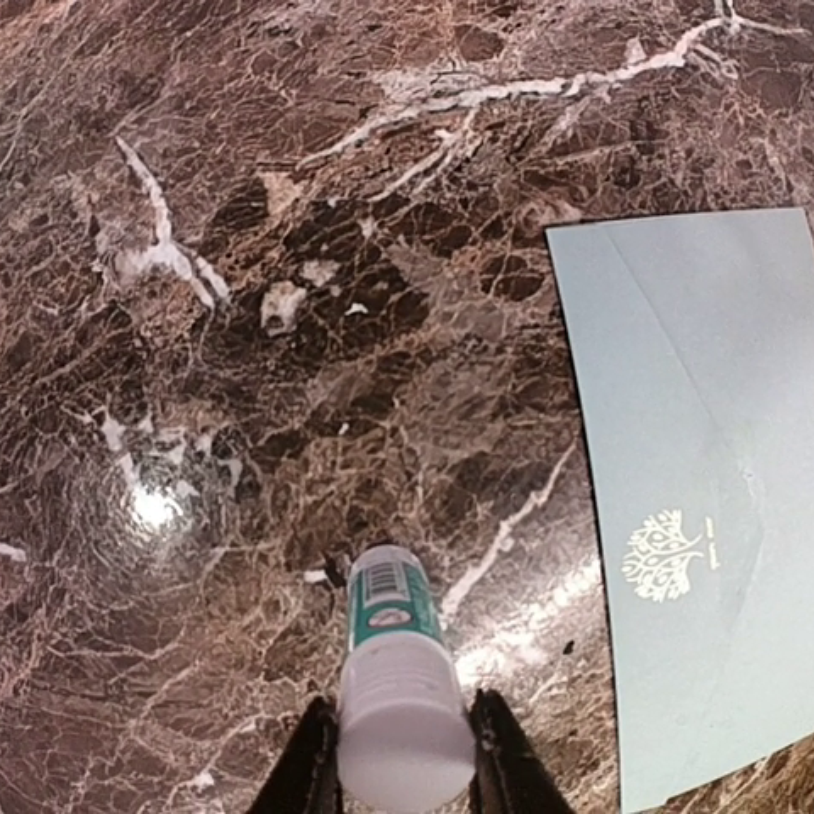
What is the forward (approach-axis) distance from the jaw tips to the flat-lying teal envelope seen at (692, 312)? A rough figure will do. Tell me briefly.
The flat-lying teal envelope: 11 centimeters.
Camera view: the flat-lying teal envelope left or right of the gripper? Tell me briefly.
Going by the photo, right.
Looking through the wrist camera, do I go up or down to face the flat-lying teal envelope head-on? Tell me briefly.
Up from the camera's view.
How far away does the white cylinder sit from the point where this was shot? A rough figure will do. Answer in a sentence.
The camera is 8 centimeters from the white cylinder.
